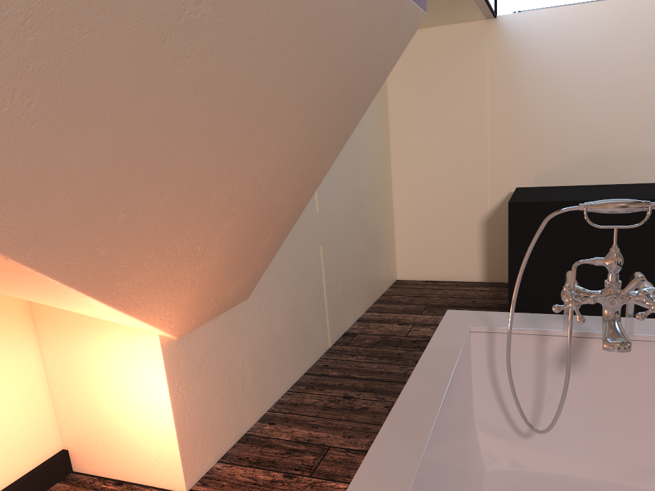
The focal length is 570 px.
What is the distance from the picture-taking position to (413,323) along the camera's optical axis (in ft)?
11.9

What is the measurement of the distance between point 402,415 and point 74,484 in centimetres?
159

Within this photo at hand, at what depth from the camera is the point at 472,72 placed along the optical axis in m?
4.10

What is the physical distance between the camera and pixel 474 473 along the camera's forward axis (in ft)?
4.76

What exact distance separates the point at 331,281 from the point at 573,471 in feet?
6.47

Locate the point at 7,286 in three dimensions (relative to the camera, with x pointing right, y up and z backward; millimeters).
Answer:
(-661, -37, -1172)

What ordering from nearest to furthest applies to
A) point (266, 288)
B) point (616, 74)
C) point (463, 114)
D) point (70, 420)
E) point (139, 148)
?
point (139, 148) → point (70, 420) → point (266, 288) → point (616, 74) → point (463, 114)

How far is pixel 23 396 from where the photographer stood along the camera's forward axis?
79.3 inches

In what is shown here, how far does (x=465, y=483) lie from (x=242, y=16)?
113 cm

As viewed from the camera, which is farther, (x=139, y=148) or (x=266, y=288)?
(x=266, y=288)

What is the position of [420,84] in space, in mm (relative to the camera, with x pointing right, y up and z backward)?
(698, 1376, -4249)

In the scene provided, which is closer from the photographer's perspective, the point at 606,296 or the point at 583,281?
the point at 606,296

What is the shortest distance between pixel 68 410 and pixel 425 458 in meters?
1.61

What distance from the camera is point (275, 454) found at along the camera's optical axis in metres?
2.23

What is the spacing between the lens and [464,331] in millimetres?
1526

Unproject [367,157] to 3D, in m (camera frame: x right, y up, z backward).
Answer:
(0.28, 0.76, -3.90)

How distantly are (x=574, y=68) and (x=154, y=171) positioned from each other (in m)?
3.63

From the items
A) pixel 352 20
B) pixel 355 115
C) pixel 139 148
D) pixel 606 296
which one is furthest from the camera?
pixel 355 115

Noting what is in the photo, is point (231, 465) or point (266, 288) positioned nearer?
point (231, 465)

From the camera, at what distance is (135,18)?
2.57ft

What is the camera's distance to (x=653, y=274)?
300 cm

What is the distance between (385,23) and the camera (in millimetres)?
1592

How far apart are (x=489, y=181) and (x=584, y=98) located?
32.9 inches
